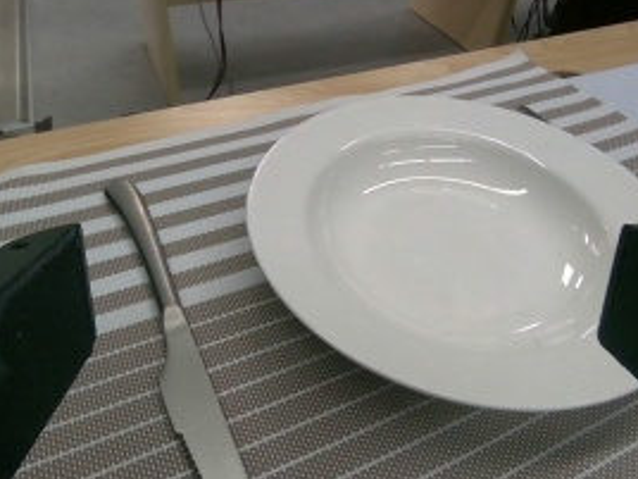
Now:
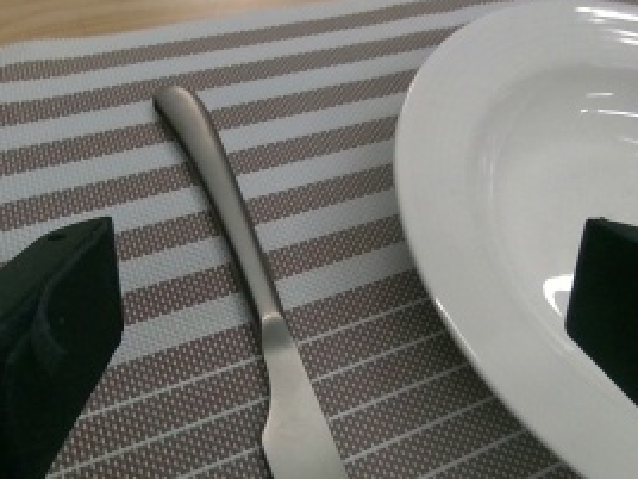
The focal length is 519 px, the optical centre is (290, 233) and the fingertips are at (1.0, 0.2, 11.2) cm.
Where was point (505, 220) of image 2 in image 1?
[340, 239]
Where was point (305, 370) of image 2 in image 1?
[194, 341]
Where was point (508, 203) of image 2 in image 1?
[341, 229]
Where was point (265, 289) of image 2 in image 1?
[169, 294]
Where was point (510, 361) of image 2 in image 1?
[320, 309]
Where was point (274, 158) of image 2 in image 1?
[186, 218]
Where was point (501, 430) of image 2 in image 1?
[338, 371]
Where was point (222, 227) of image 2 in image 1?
[145, 261]
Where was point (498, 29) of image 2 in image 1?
[325, 120]
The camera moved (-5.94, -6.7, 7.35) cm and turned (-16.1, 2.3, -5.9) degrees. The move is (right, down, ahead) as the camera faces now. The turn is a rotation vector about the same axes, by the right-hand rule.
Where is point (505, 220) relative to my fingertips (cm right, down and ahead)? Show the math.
Match in image 1: (340, 239)
Lens distortion: small
Corrected for the turn = (340, 239) rotated by (16.1, -2.3, 5.9) degrees = (327, 94)
Shift in x = 327 - 505 = -178 px
Pixels from centre = 327 - 290 = 37 px
Depth = (focal length * move right - pixels from centre * move ahead) / shift = (519 * (-5.94) - 37 * 7.35) / (-178) = (-3082.86 - 271.95) / (-178) = -3354.81 / (-178) = 18.8 cm
Right of the camera = (x - centre x) * depth / focal length = (505 - 290) * 18.8 / 519 = 7.8 cm
Down from the camera = (y - centre y) * depth / focal length = (220 - 233) * 18.8 / 519 = -0.5 cm
From the fingertips = (right, down, depth) - fingertips = (7.8, -0.5, 18.8) - (1.0, 0.2, 11.2) = (6.8, -0.7, 7.6) cm
Between the fingers? no
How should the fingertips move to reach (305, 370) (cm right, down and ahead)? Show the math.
Match in image 1: (194, 341)
Lens distortion: small
Corrected for the turn = (194, 341) rotated by (16.1, -2.3, 5.9) degrees = (171, 183)
Shift in y = 183 - 370 = -187 px
Pixels from centre = 183 - 233 = -50 px
Depth = (focal length * move down - pixels from centre * move ahead) / shift = (519 * (-6.7) - (-50) * 7.35) / (-187) = (-3477.3 - (-367.5)) / (-187) = -3109.8 / (-187) = 16.6 cm
Right of the camera = (x - centre x) * depth / focal length = (305 - 290) * 16.6 / 519 = 0.5 cm
Down from the camera = (y - centre y) * depth / focal length = (370 - 233) * 16.6 / 519 = 4.4 cm
From the fingertips = (right, down, depth) - fingertips = (0.5, 4.4, 16.6) - (1.0, 0.2, 11.2) = (-0.5, 4.2, 5.4) cm
Between the fingers? no
